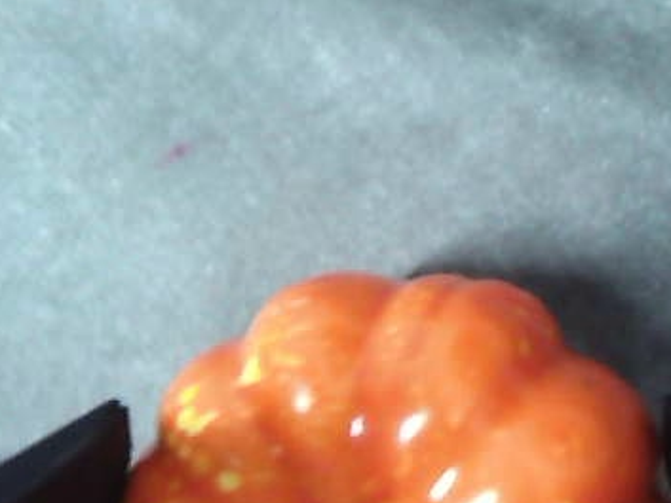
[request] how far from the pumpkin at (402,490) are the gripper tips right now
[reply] 2.8 centimeters
